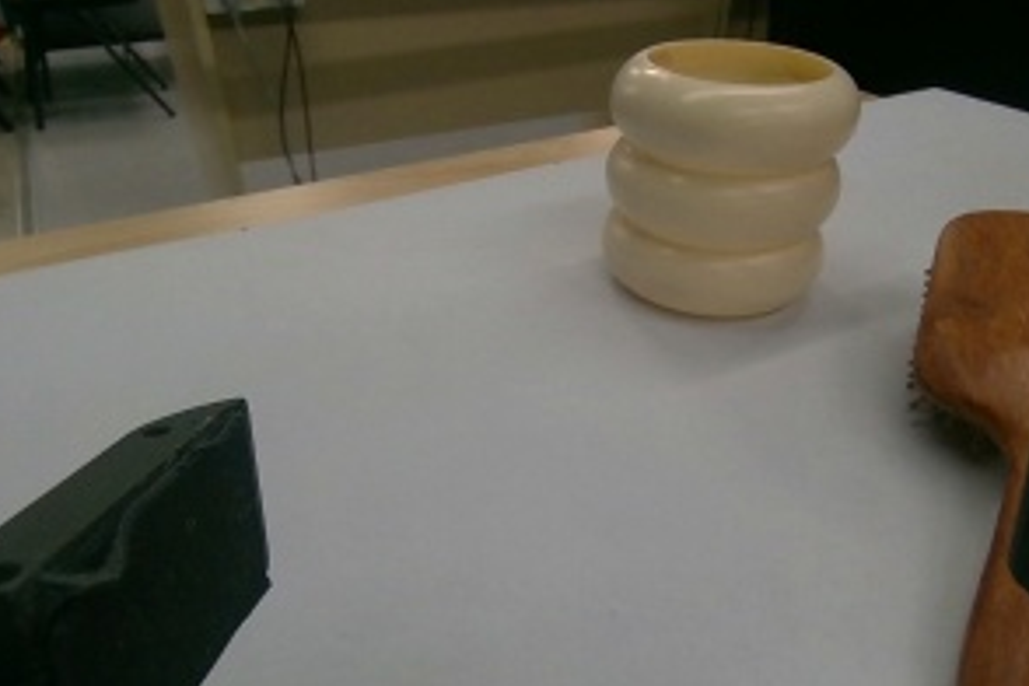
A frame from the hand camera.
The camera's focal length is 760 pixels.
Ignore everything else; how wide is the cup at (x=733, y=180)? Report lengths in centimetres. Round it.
About 10 cm, judging by the image.

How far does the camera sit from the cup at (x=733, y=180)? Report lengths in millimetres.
Somewhere near 304 mm.

